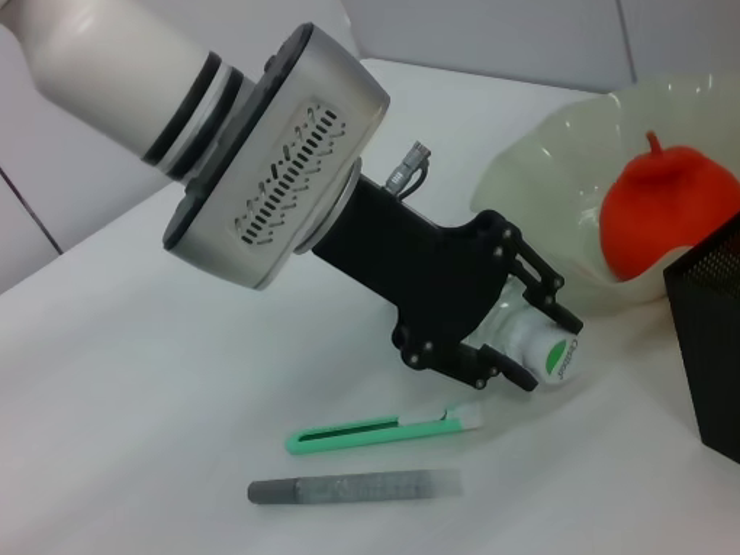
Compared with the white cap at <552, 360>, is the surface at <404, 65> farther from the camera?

yes

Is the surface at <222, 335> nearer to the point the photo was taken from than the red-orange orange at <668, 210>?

no

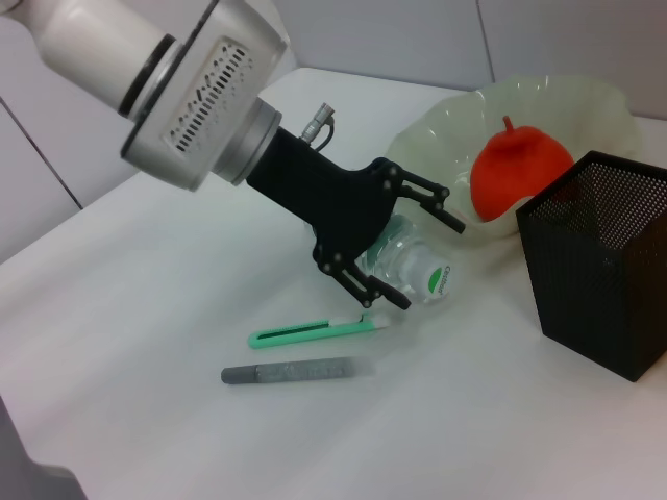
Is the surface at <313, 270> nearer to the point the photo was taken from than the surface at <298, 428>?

no

